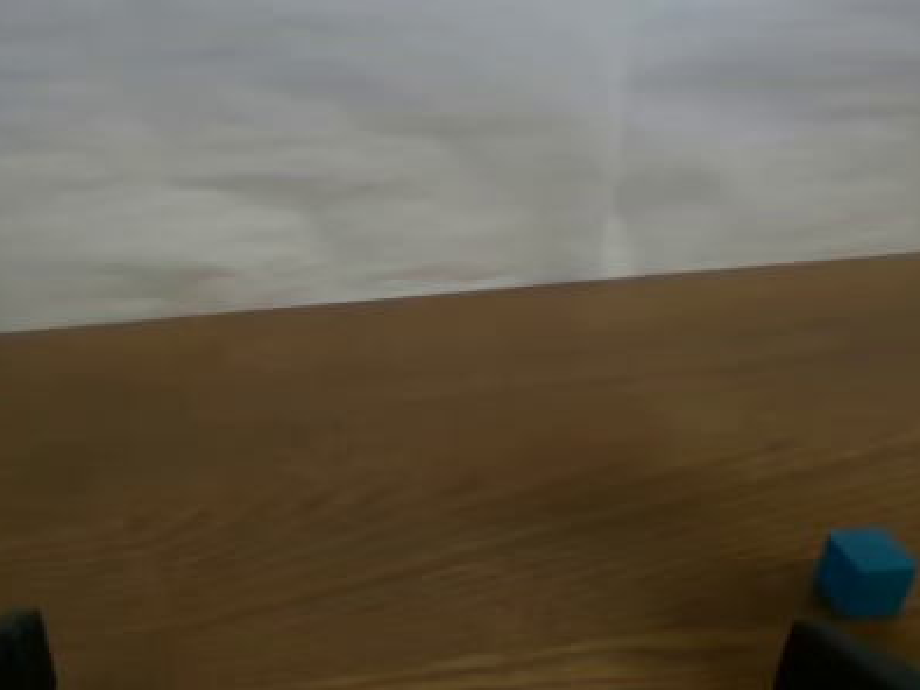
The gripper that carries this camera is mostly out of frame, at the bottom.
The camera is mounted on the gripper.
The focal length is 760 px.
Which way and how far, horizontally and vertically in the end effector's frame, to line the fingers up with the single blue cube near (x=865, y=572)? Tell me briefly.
The gripper should go 18.0 cm right and 13.5 cm down.
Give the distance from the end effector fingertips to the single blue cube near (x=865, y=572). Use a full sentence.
The distance separating the single blue cube near (x=865, y=572) from the fingertips is 29.1 cm.
